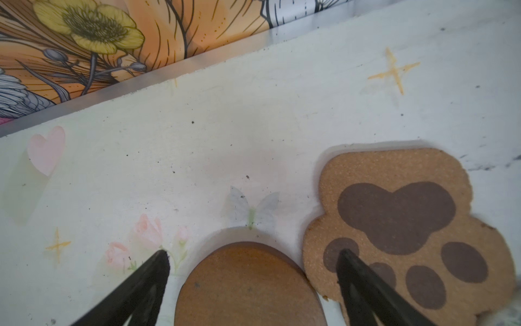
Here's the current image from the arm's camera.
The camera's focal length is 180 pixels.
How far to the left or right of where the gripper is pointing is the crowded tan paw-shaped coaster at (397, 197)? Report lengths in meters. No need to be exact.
Right by 0.10 meters.
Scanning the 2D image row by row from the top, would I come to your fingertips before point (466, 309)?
Yes.
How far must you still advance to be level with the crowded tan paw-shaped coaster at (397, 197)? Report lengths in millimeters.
About 36 millimeters.
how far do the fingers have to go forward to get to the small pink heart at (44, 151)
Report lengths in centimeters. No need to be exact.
About 12 centimeters.
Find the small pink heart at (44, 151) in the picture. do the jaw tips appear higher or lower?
Lower.
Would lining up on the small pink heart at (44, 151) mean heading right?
No.
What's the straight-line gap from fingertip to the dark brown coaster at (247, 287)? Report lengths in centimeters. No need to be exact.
About 5 centimeters.
